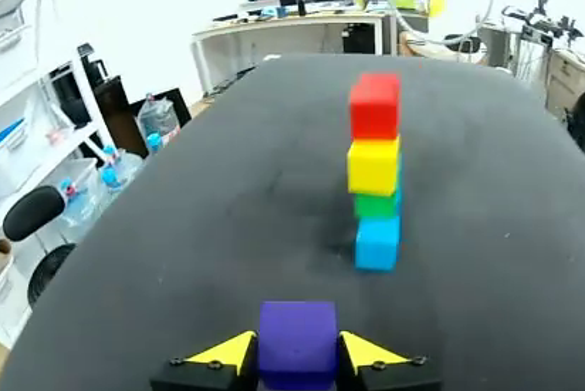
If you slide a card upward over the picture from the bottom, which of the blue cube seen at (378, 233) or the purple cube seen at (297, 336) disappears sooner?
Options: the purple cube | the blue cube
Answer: the purple cube
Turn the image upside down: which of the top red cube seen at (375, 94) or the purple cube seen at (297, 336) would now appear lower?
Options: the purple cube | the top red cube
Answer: the top red cube
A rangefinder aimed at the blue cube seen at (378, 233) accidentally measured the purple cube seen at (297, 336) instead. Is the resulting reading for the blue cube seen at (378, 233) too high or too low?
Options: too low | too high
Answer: too low
